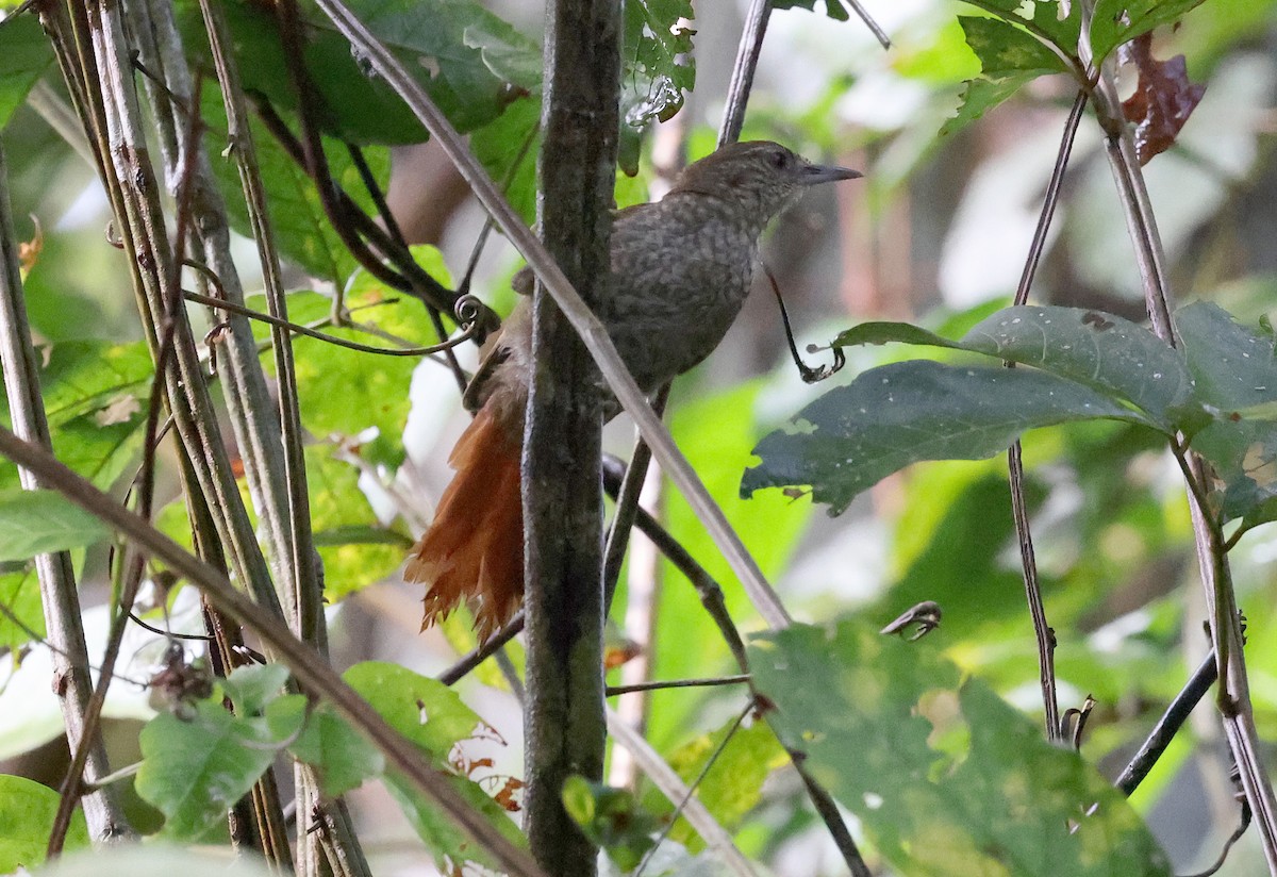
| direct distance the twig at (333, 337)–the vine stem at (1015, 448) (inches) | 7.1 |
